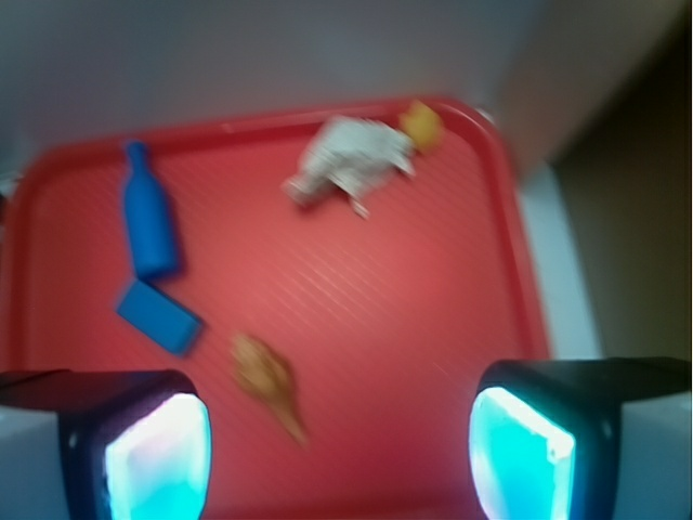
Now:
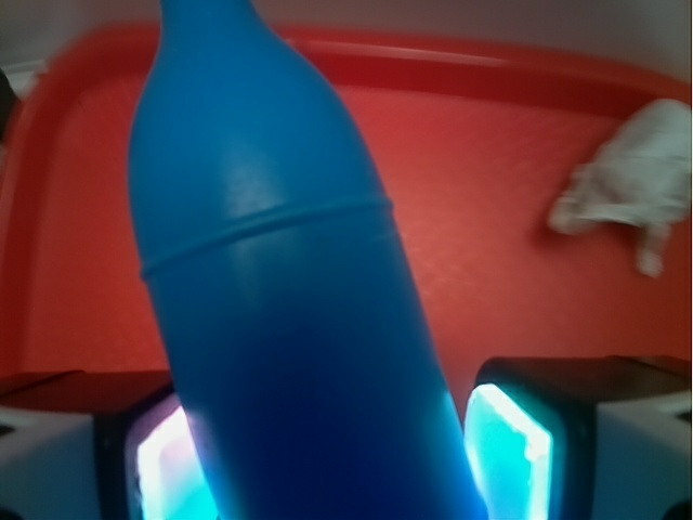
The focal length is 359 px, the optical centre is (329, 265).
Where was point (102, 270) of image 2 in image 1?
[67, 280]
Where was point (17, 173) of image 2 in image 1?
[13, 237]
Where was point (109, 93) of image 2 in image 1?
[59, 184]
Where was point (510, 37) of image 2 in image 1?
[261, 109]
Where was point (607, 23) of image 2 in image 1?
[311, 85]
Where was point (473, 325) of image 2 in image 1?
[269, 264]
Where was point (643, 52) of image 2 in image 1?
[338, 93]
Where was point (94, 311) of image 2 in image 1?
[66, 303]
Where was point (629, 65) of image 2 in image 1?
[332, 103]
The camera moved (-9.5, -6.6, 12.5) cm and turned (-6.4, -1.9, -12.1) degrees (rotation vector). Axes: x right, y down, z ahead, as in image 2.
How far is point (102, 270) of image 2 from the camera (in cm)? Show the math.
Match in image 1: (67, 280)
Lens distortion: too large to triangulate
Estimated depth ≈ 16.1 cm
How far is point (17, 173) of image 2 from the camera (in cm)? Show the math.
Match in image 1: (13, 237)
Lens distortion: too large to triangulate
Estimated depth ≈ 15.8 cm
